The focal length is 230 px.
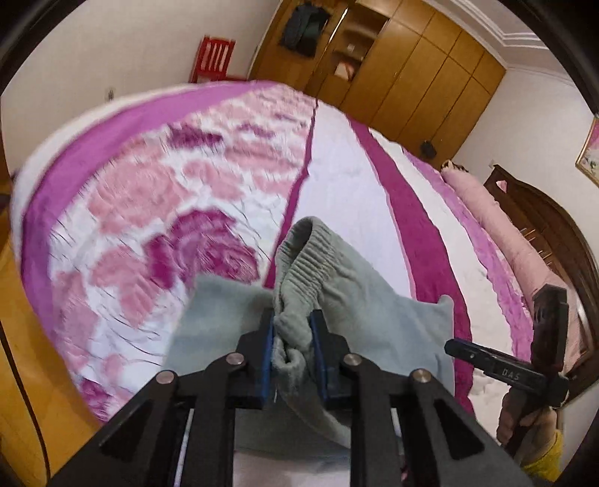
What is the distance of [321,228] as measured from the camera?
0.482 ft

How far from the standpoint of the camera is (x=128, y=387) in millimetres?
136

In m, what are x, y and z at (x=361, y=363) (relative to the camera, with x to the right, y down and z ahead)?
(0.025, 0.038, 0.072)

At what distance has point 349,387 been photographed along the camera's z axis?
6.7cm

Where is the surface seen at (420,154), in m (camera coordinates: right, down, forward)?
(1.719, -1.321, 2.431)

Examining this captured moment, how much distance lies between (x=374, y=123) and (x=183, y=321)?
2.993 meters

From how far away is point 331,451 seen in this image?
0.132m

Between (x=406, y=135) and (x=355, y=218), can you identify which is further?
(x=406, y=135)

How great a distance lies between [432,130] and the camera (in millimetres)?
2175

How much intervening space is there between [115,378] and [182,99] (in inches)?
23.63

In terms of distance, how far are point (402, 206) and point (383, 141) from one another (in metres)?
0.903

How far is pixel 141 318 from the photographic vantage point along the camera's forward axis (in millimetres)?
171

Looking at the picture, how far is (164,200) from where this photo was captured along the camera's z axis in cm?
23.3

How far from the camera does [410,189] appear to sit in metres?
0.658

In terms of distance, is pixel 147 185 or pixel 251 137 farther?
pixel 251 137

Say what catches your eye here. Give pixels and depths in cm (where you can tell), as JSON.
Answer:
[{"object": "soft grey-green fleece pants", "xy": [359, 299]}, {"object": "ribbed elastic waistband", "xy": [310, 247], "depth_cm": 14.2}]

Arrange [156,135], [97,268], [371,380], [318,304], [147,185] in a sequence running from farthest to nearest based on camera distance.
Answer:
[156,135]
[147,185]
[97,268]
[318,304]
[371,380]

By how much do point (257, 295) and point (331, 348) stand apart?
0.128m
